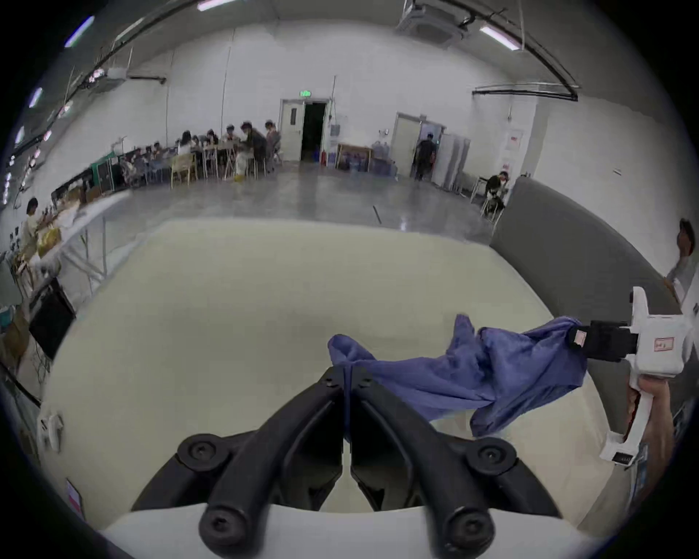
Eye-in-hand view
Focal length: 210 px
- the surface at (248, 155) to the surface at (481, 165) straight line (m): 7.852
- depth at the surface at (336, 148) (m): 5.524
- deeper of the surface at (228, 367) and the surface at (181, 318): surface at (181, 318)
